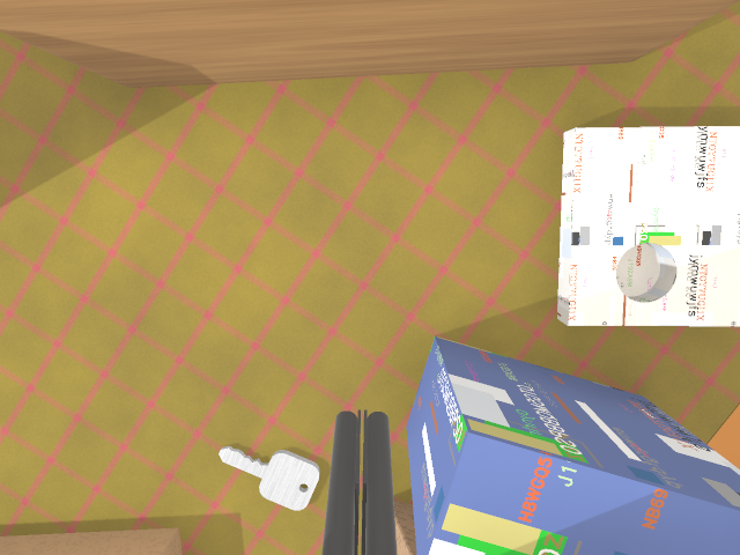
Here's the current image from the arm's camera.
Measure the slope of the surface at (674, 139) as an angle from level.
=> 0 degrees
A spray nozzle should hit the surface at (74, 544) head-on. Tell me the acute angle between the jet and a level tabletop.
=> 0 degrees
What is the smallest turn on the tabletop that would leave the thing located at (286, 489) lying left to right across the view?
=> 23 degrees
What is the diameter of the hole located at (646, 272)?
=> 1 inch
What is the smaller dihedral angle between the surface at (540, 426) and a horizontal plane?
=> 90 degrees
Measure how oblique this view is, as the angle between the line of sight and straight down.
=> 8 degrees
